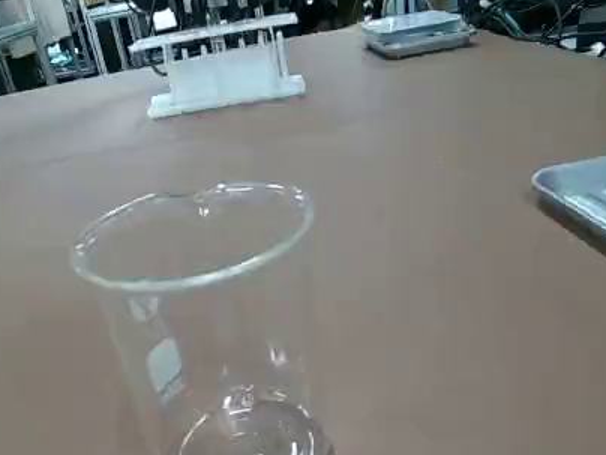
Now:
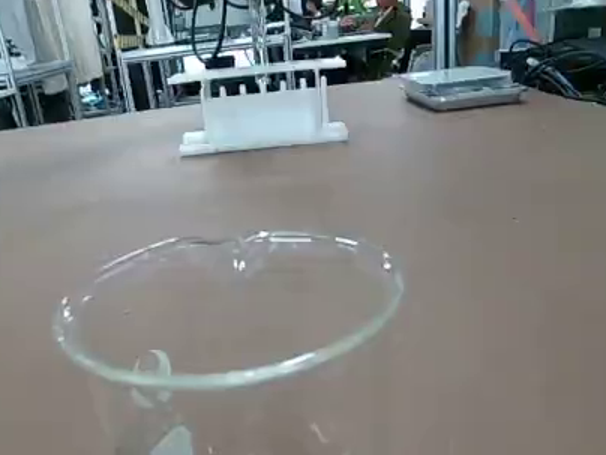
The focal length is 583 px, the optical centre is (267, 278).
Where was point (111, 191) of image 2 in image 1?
[86, 156]
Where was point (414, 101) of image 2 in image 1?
[371, 49]
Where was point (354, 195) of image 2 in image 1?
[306, 146]
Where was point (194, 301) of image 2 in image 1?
[163, 247]
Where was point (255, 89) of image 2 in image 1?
[216, 49]
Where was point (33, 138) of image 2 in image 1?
[8, 107]
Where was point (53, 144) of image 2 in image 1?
[28, 112]
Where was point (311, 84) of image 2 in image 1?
[268, 41]
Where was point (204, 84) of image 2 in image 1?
[166, 50]
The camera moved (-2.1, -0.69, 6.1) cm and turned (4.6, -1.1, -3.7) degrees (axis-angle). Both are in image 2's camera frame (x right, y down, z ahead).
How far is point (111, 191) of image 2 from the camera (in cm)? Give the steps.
Match in image 1: (86, 156)
Lens distortion: small
With the camera's turn undone = (86, 156) rotated by (-4.6, 1.1, 3.7) degrees = (107, 194)
Parallax in x = 107 - 111 = -4 px, too small to triangulate
Depth by eye ~ 64.2 cm
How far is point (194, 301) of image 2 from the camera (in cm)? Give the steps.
Match in image 1: (163, 247)
Lens distortion: small
With the camera's turn undone = (163, 247) rotated by (-4.6, 1.1, 3.7) degrees = (175, 288)
Parallax in x = 175 - 194 = -19 px
Pixels from centre = 175 - 267 = -92 px
Depth = (focal length * move right - pixels from centre * move ahead) / parallax = (583 * (-2.1) - (-92) * 6.1) / (-19) = (-1224.3 - (-561.2)) / (-19) = -663.1 / (-19) = 34.9 cm
